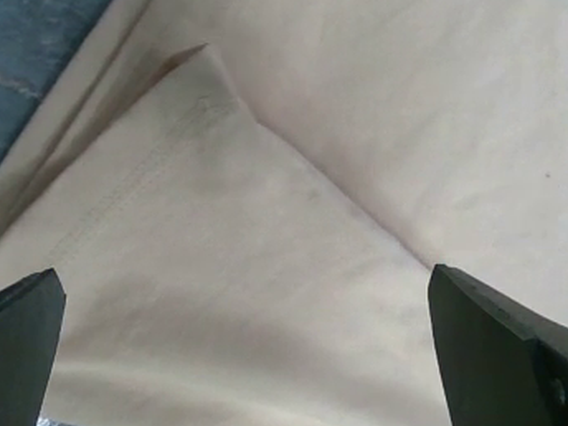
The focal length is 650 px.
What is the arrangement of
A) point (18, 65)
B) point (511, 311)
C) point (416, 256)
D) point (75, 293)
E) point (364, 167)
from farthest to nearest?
point (416, 256) > point (364, 167) > point (75, 293) > point (18, 65) > point (511, 311)

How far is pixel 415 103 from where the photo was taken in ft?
0.78

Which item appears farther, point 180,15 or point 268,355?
point 268,355

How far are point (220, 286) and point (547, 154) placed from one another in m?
0.14

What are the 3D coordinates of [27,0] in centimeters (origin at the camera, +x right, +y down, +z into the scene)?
(-7.2, -6.0, 17.7)

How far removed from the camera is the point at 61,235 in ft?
0.65

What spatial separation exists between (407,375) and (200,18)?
16.5 centimetres

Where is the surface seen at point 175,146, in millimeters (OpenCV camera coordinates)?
(-35, -21, 206)

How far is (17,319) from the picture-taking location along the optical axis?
0.12 m

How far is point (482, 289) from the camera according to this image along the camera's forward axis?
0.13 meters

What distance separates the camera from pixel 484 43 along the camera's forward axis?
9.52 inches

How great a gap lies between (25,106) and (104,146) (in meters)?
0.03

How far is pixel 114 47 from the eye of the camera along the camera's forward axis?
19.0 centimetres

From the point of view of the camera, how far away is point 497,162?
26.0 cm

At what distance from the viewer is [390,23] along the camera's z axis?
8.82 inches

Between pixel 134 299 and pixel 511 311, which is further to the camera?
pixel 134 299

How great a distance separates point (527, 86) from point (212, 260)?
140mm

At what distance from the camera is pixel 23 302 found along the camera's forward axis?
0.12 meters

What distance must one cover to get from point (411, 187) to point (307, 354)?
0.245ft

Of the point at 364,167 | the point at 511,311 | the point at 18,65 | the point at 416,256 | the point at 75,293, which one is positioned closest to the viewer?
the point at 511,311

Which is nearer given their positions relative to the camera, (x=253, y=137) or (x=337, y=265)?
(x=253, y=137)

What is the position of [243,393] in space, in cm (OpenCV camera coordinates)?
(-1.5, 6.7, 24.2)
